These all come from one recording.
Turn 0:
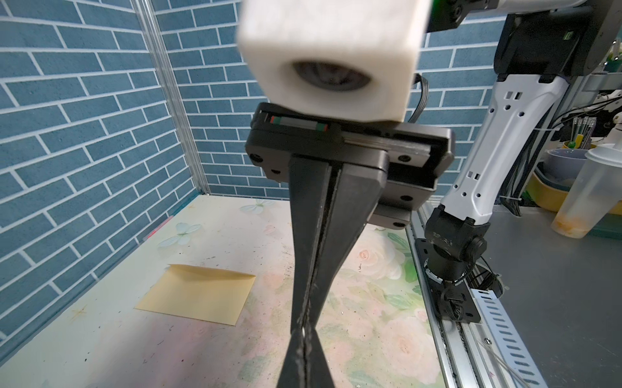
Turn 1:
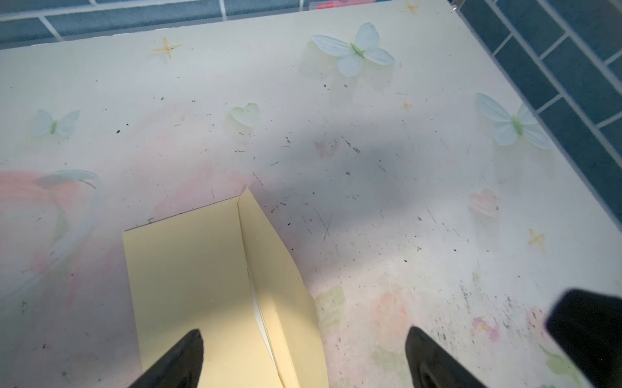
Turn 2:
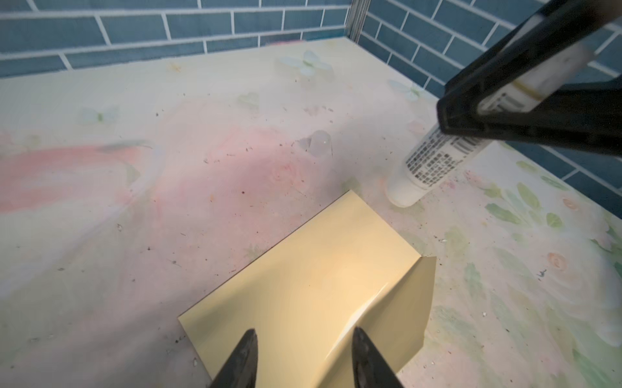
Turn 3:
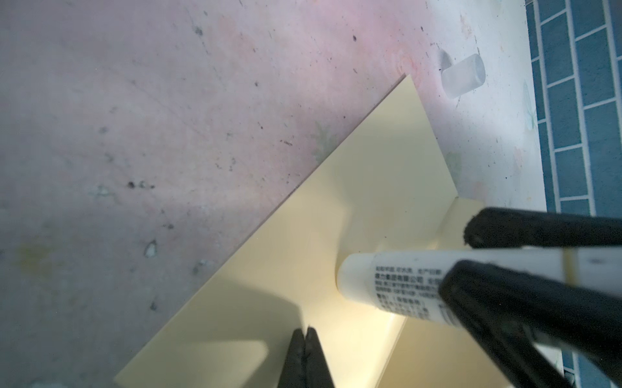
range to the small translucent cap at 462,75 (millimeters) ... 188
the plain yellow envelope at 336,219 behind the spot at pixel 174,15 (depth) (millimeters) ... 35
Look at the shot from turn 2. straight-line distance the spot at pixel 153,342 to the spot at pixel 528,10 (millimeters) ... 701
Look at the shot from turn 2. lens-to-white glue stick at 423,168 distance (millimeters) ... 122
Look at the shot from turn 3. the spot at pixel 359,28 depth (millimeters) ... 140
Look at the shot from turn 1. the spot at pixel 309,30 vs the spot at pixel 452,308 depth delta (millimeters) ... 102
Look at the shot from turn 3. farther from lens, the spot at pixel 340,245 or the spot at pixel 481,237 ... spot at pixel 340,245
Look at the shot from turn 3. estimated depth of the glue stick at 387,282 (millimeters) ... 88
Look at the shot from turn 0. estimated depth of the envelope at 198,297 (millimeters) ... 456
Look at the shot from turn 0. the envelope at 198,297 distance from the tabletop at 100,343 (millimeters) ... 171
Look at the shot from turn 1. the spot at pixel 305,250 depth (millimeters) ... 217
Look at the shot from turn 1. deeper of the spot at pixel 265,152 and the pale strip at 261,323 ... spot at pixel 265,152
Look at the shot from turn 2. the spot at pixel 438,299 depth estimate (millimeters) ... 224
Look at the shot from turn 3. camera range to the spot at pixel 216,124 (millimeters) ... 87
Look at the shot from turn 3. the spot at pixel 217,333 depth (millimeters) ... 82
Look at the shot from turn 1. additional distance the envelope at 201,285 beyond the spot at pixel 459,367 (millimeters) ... 127
